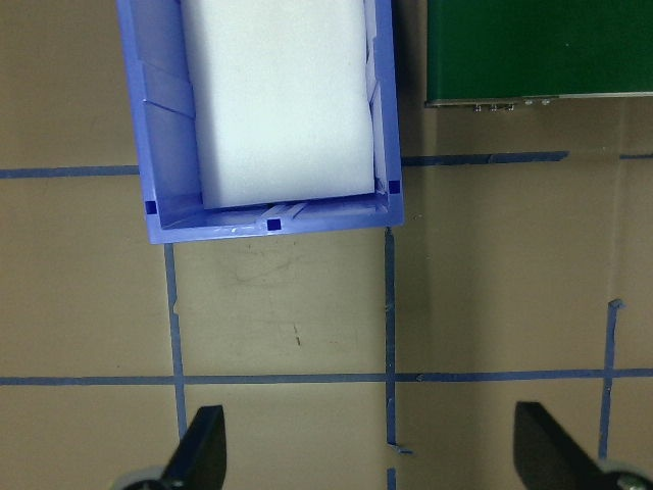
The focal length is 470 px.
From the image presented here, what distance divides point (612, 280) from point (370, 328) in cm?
26.3

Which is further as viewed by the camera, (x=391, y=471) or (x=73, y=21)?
(x=391, y=471)

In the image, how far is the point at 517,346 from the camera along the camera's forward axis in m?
0.520

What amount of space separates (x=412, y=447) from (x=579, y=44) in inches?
17.56

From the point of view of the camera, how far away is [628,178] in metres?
0.484

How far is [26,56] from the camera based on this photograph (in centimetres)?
49.6

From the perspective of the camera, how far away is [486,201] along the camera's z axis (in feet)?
1.626

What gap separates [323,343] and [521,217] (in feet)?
0.831

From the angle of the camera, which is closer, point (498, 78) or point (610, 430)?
point (498, 78)

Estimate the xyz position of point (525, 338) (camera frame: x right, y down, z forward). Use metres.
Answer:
(0.214, 0.102, 0.518)

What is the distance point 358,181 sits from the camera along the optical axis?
0.462 m

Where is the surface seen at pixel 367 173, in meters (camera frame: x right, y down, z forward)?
(0.036, -0.070, 0.460)

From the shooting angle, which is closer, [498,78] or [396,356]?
[498,78]

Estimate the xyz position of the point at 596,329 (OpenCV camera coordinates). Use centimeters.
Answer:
(28.9, 9.1, 51.3)

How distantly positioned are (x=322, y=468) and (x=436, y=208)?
1.084 feet

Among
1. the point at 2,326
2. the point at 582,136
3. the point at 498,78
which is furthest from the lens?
the point at 2,326

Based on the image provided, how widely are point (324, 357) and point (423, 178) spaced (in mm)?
227

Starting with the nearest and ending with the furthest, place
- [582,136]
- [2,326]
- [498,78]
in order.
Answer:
[498,78]
[582,136]
[2,326]

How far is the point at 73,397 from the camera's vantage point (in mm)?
559

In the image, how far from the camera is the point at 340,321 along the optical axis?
0.526 metres

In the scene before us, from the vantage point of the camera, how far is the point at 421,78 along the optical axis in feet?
1.567

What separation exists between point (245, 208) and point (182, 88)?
125 mm

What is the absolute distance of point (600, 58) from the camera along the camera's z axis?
0.398 meters
